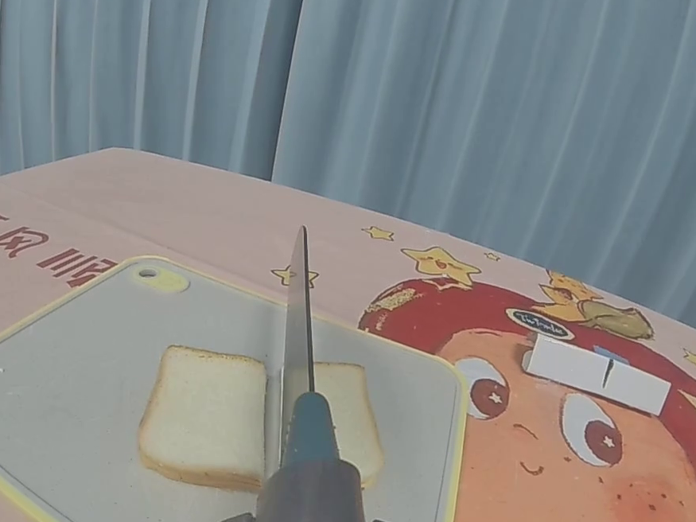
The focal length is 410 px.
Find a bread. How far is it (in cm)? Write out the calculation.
Pixel: (202, 426)
Endpoints: (146, 408), (263, 426)
Size in the image = sqrt((263 - 146)^2 + (426 - 408)^2) = 118 px
Real size ≈ 5.3 cm
Depth = focal length * real size / size in the image = 410 * 5.3 / 118 = 18.4 cm
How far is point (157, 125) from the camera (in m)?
1.110
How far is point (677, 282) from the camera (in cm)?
79.5
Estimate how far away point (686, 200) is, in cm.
72.9
